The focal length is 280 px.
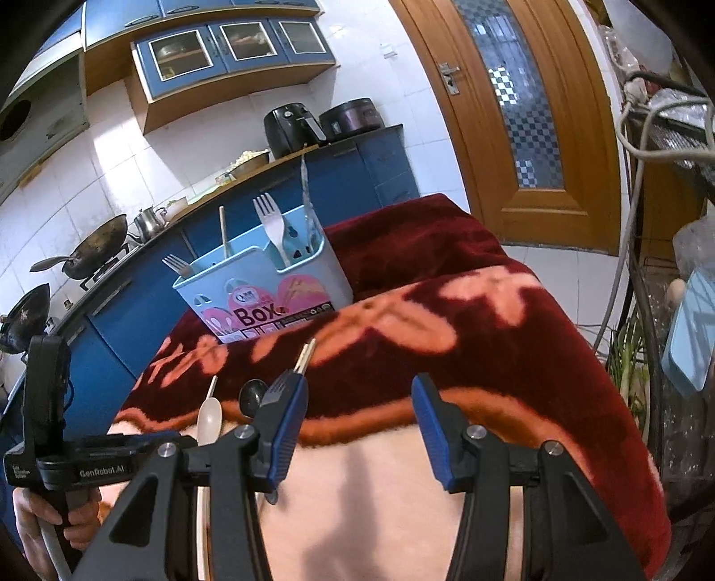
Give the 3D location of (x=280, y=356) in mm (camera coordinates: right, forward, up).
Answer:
(-75, 256, -45)

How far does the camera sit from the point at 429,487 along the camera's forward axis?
11.5cm

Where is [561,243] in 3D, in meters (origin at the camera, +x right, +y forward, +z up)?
(1.054, 1.105, 0.347)

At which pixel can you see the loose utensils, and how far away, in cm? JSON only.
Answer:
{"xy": [250, 398], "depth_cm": 20.6}

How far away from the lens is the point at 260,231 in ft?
0.958

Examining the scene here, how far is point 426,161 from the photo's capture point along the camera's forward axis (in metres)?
1.336

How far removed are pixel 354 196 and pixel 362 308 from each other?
3.267ft

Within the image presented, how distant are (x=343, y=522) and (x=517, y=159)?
1469 mm

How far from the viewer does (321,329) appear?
10.51 inches

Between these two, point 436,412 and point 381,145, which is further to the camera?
point 381,145

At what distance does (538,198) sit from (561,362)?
135.2 cm

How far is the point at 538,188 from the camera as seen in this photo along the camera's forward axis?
105.0 cm

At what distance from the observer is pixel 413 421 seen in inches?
5.96

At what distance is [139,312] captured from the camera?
0.589 metres

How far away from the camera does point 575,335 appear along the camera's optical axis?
0.145 m

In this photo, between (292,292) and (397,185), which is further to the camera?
(397,185)

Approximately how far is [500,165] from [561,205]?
0.370 metres

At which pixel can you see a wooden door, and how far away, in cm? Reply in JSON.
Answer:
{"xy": [514, 125], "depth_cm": 91.5}

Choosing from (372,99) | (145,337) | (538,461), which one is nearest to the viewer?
(538,461)
